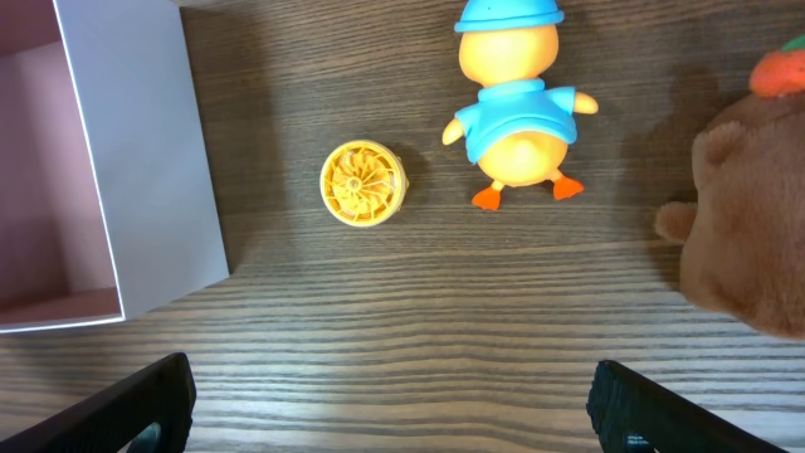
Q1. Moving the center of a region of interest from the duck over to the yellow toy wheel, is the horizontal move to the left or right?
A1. Left.

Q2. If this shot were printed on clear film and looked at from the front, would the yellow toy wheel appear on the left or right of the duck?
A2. Left.

